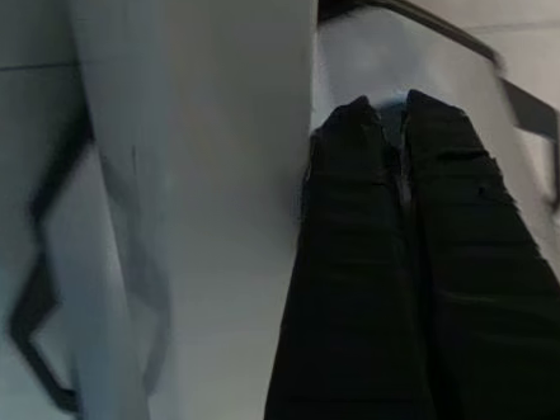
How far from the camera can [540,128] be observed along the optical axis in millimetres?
810

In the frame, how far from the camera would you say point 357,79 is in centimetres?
70.9

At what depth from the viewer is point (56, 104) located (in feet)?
2.985

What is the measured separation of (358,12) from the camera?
0.682 m

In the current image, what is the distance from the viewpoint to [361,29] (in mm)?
689

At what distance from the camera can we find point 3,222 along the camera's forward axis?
3.190 feet
